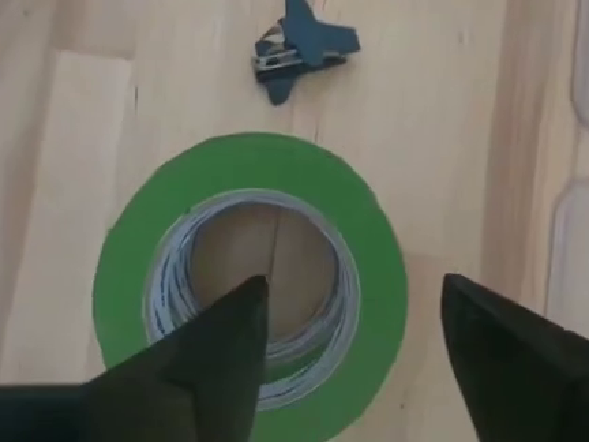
Estimate how far from the lens pixel column 243, row 285 is. Measure in cm. Leave out the unit. Answer: 9.6
Tell me the distance from the camera to pixel column 52, row 96. Measure in cm. Leave out the unit. Answer: 24.7
Let me know how far beyond pixel column 501, row 366 pixel column 18, row 4 sits along the viewing direction. Measure in cm. Leave out the unit. Answer: 17.3
Pixel column 68, row 142 is how far from the camera? Measure in cm. Leave out the unit. Answer: 24.6
What distance separates pixel column 479, row 175 from the camera? Measure in cm. Leave out the unit. Answer: 24.2
